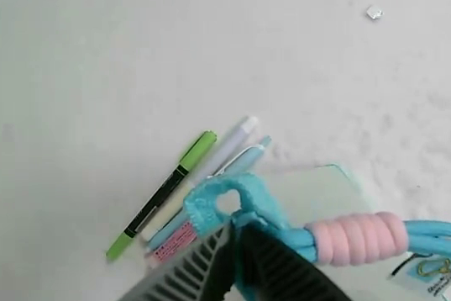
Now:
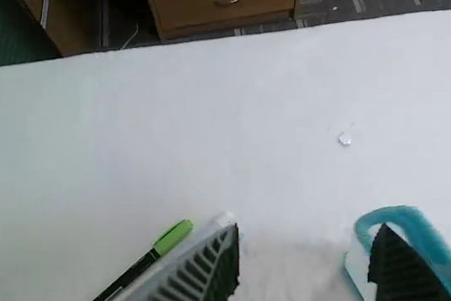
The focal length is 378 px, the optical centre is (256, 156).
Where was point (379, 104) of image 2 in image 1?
out of view
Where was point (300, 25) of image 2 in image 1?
out of view
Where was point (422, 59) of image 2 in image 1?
out of view
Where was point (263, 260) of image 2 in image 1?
[298, 161]
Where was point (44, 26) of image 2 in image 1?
out of view
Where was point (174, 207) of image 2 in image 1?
[193, 116]
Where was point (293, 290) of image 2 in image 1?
[335, 188]
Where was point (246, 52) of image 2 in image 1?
out of view
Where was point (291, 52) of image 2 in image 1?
out of view
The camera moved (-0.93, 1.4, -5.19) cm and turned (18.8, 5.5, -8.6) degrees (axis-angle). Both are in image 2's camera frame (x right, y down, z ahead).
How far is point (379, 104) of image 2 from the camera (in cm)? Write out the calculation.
Match in image 1: out of view, so can't triangulate
Estimated depth ≈ 44.2 cm
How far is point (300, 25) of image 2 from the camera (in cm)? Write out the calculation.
Match in image 1: out of view, so can't triangulate
Estimated depth ≈ 164.6 cm
